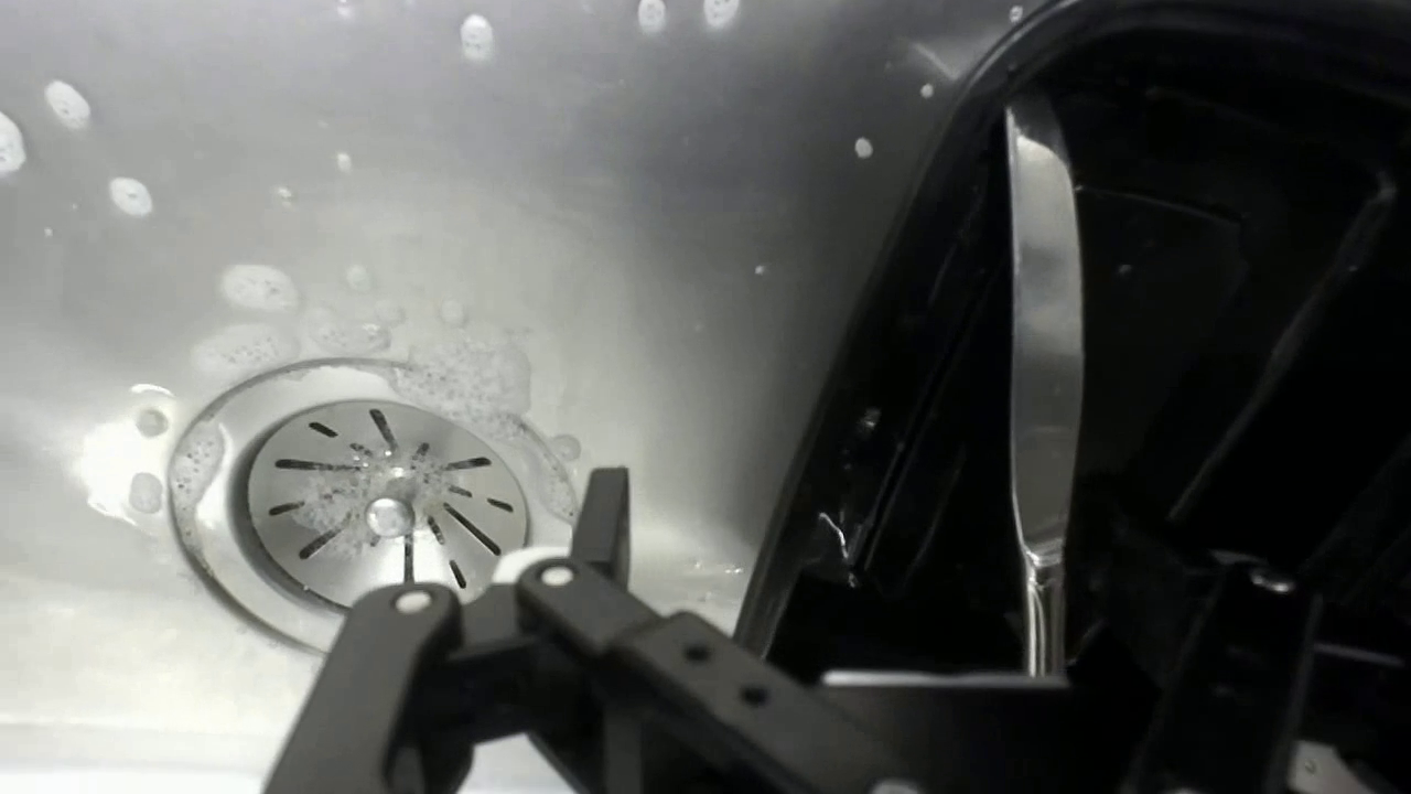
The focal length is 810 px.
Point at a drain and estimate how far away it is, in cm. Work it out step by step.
Location: (384, 492)
Edge pixels: (249, 510), (521, 491)
Span in pixels = √((521 - 249)² + (510 - 491)²) = 273 px
Real span ≈ 7.8 cm
Depth = focal length × real span / span in pixels = 810 × 7.8 / 273 = 23.1 cm
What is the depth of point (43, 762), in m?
0.279
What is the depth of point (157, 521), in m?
0.229
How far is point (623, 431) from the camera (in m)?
0.226
